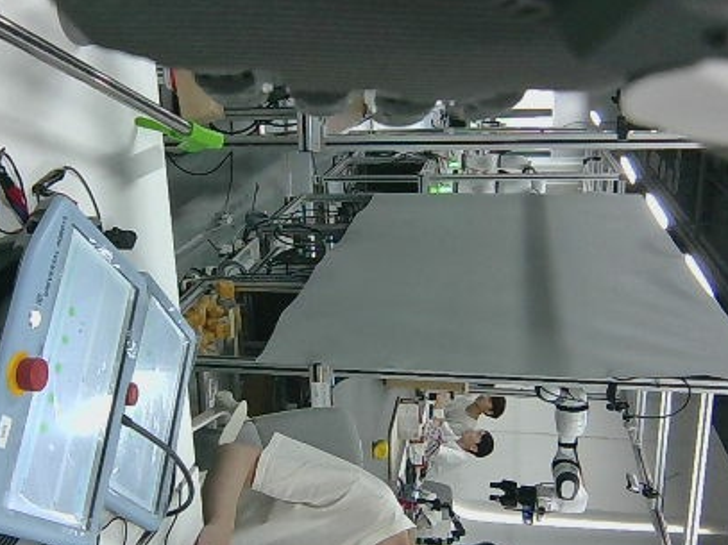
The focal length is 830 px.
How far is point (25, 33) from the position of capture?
27.00 inches

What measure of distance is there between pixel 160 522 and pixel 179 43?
104.6 cm

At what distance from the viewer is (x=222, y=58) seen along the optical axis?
0.311 feet

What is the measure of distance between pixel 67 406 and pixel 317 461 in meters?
0.887

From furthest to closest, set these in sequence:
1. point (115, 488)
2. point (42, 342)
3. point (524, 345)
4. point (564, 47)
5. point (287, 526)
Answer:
point (524, 345) > point (287, 526) > point (115, 488) > point (42, 342) > point (564, 47)

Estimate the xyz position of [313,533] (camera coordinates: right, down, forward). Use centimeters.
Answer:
(-9.3, 48.7, 152.7)

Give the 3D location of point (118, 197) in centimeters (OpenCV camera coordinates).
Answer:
(-31.9, -9.8, 106.7)

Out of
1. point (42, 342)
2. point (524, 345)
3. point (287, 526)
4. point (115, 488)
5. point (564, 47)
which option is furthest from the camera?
point (524, 345)

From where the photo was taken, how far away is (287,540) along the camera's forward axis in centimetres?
153.0

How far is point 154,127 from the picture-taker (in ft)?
3.596

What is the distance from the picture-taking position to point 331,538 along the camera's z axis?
1523 mm

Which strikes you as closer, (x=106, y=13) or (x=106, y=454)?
(x=106, y=13)

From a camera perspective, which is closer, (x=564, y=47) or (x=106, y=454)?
(x=564, y=47)

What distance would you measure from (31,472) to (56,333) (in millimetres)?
125

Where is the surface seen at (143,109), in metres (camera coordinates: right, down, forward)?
(-0.251, -0.186, 0.937)

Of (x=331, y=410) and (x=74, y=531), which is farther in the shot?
(x=331, y=410)

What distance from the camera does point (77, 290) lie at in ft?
2.569

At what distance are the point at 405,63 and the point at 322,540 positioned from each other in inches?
60.02

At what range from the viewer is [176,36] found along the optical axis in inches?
3.64

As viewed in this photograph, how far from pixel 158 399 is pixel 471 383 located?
36.23 inches

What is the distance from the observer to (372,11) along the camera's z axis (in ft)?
0.279

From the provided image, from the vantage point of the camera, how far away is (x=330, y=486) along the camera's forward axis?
61.34 inches
